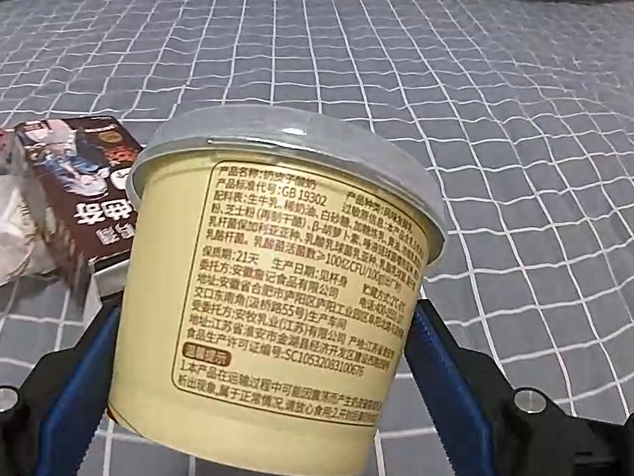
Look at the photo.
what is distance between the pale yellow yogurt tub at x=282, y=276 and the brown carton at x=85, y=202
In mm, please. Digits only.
221
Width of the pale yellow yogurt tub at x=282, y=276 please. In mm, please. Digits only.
61
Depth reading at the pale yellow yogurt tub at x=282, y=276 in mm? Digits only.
76
